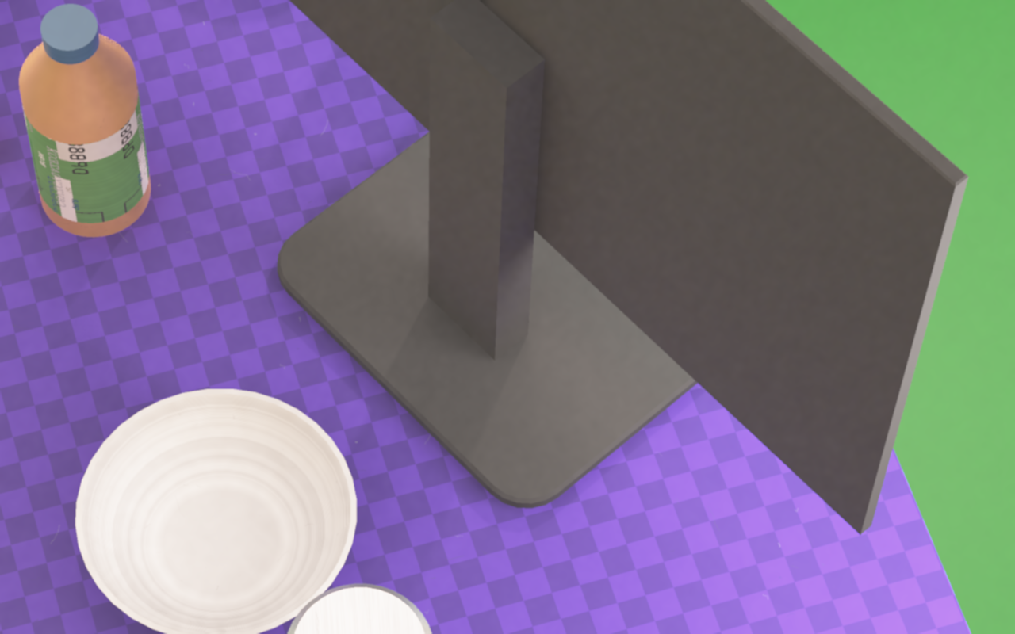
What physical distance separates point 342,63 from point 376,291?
16.3 centimetres

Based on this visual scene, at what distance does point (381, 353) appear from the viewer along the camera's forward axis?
1782mm

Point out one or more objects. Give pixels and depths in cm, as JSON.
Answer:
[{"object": "bowl", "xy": [216, 513], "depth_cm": 173.7}, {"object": "bottle", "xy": [85, 126], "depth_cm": 172.9}]

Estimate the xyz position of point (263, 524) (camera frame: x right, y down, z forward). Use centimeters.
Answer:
(-13.1, 11.2, 173.5)

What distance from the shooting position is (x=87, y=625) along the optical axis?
1707 mm

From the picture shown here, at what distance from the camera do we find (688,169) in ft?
4.958

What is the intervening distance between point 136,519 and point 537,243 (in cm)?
27.8

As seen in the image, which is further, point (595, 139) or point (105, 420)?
point (105, 420)

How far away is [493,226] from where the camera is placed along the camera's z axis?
1665 mm

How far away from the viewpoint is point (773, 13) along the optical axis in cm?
136.9

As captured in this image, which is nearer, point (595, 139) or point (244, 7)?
point (595, 139)

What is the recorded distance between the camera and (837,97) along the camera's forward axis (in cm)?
135.9

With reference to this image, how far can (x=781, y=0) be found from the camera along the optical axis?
2.990 meters

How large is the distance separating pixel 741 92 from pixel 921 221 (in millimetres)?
109

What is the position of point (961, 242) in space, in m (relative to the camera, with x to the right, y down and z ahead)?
(0.404, -0.067, 2.865)

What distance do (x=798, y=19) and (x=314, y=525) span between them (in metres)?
1.365

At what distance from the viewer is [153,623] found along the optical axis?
1665 mm

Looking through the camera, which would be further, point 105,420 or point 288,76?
point 288,76
